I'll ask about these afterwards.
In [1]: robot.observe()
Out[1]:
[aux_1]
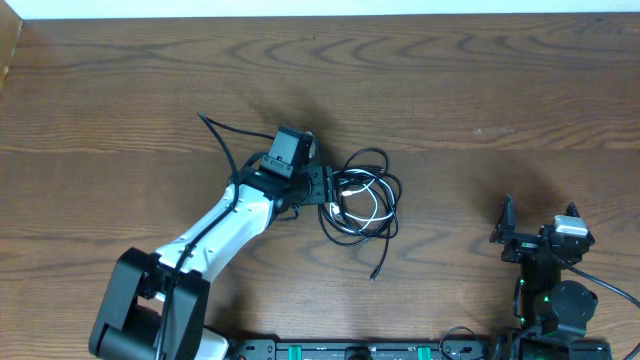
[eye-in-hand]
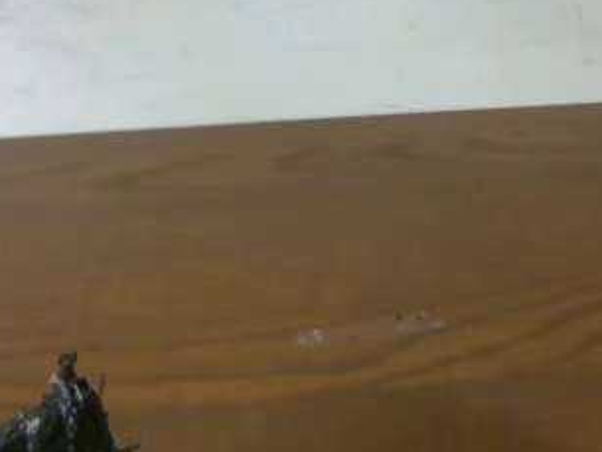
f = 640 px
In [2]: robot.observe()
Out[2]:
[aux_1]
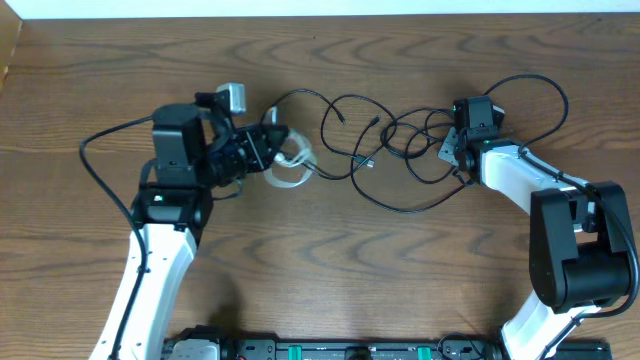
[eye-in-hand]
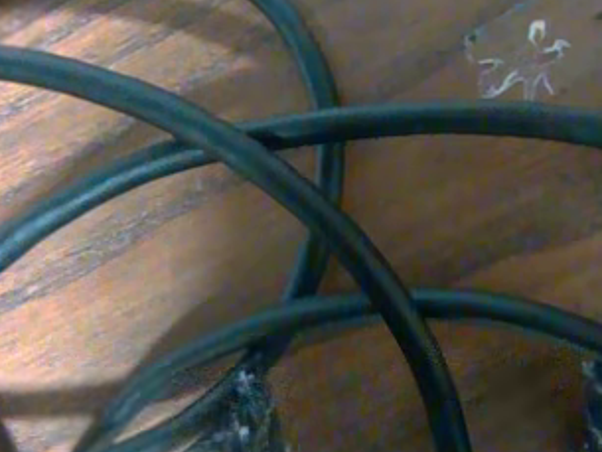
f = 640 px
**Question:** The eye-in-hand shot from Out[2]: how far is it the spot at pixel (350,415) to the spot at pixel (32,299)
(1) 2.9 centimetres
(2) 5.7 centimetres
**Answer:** (2) 5.7 centimetres

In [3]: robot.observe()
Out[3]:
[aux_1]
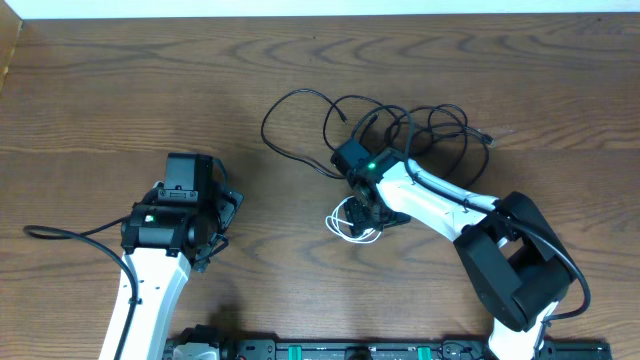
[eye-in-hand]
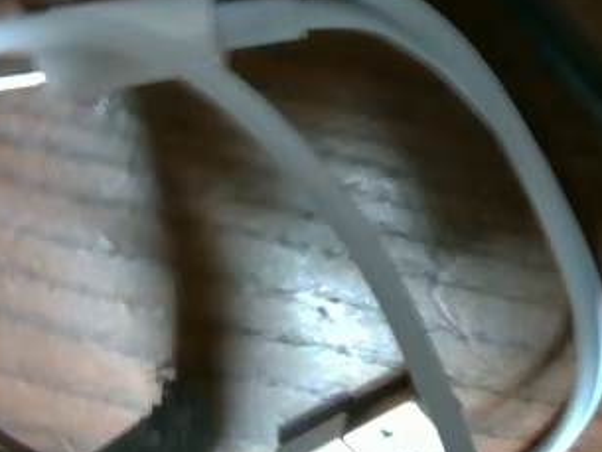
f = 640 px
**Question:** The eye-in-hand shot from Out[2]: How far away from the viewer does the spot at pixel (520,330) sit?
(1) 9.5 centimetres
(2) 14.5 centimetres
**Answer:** (1) 9.5 centimetres

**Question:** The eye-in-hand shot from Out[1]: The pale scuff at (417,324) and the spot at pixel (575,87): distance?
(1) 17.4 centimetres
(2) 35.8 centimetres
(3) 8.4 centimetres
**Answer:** (2) 35.8 centimetres

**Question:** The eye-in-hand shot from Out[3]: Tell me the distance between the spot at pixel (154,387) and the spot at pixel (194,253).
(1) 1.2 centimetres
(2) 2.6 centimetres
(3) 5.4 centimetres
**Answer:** (2) 2.6 centimetres

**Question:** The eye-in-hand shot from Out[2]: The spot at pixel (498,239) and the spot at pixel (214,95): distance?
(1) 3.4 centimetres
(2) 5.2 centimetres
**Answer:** (2) 5.2 centimetres

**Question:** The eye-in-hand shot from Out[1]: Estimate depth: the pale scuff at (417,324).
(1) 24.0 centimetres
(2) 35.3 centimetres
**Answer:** (2) 35.3 centimetres

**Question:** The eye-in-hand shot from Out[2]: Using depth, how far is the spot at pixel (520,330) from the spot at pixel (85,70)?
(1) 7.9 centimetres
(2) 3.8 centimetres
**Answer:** (1) 7.9 centimetres

